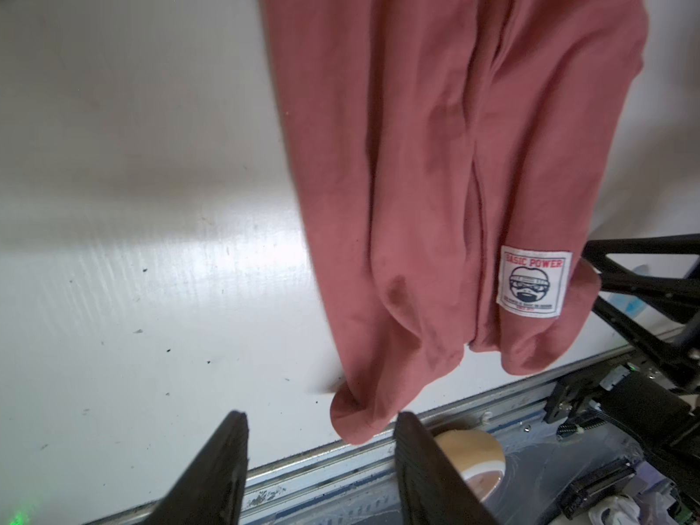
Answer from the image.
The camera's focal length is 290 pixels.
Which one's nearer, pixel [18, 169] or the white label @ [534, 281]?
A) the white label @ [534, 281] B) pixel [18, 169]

B) pixel [18, 169]

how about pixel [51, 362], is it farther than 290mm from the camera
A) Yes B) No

B) No

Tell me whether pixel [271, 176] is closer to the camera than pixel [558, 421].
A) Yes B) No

A) Yes

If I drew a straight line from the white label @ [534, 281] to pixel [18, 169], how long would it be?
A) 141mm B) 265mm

B) 265mm

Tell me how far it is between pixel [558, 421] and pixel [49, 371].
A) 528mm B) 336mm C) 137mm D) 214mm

A) 528mm

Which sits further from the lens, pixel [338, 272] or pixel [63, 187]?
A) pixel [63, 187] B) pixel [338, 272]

B) pixel [338, 272]

